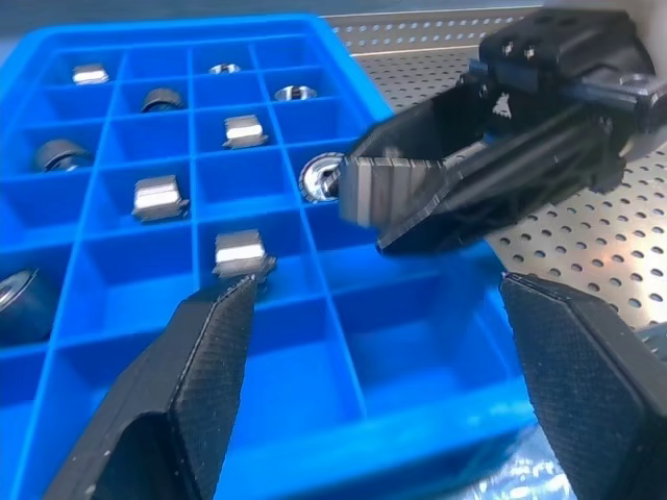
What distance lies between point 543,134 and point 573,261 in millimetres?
169

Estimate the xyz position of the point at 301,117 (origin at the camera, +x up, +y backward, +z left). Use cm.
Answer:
(9.4, -28.6, 2.4)

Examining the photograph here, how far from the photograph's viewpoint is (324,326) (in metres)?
0.180

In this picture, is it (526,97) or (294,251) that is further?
(294,251)

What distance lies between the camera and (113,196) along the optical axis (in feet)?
0.751

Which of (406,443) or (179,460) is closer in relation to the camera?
(179,460)

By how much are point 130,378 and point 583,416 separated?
0.248ft

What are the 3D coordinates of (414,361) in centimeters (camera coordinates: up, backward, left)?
(-4.9, -18.3, -3.5)

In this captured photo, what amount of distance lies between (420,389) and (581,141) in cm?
11.2

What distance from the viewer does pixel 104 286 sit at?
0.655 ft

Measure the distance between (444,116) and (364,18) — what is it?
37.7cm

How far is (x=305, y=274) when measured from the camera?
0.687 ft

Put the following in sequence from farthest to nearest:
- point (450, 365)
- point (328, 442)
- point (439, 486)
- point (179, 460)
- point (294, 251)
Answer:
1. point (294, 251)
2. point (450, 365)
3. point (439, 486)
4. point (328, 442)
5. point (179, 460)

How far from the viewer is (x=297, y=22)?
35.4cm

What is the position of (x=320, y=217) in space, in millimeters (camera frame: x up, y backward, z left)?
(18, -213, 8)

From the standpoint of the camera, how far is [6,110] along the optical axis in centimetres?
23.4

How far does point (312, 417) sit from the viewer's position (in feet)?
0.537

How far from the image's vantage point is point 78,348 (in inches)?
5.98

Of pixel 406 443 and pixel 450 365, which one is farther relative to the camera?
pixel 450 365

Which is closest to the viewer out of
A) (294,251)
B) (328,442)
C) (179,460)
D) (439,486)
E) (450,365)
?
(179,460)

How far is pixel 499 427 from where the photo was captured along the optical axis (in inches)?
4.61

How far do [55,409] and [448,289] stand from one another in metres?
0.154

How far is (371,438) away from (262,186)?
176 millimetres
